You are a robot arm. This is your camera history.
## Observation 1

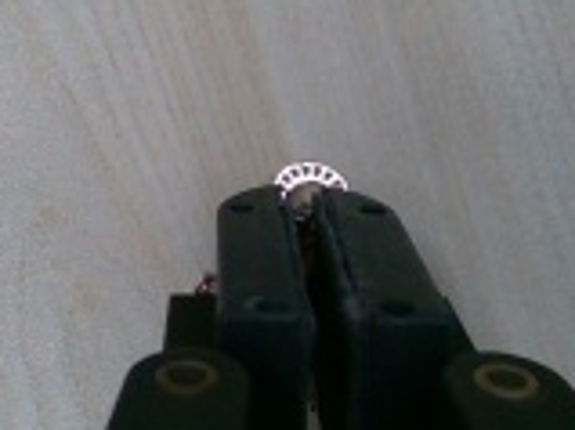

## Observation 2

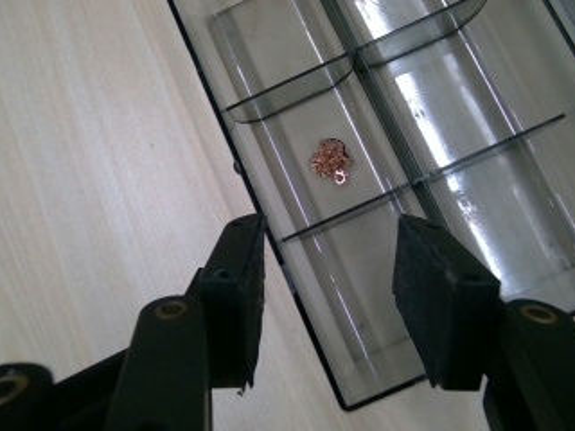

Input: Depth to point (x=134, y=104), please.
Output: Estimated at 19.6cm.
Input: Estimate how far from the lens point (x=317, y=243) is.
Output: Somewhere near 17.8cm.
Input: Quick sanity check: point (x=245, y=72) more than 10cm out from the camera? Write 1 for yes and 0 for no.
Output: 1
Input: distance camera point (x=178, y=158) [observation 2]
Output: Roughly 19.0cm.
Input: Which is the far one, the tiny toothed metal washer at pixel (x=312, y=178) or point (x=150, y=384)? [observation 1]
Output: Farther: the tiny toothed metal washer at pixel (x=312, y=178)
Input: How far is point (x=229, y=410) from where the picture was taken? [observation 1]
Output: 6.5cm or so.
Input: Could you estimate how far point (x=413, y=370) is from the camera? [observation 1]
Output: Close to 7.4cm.
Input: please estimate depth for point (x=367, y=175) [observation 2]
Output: Looks like 17.8cm.
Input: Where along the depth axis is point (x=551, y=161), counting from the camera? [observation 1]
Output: Roughly 11.7cm.
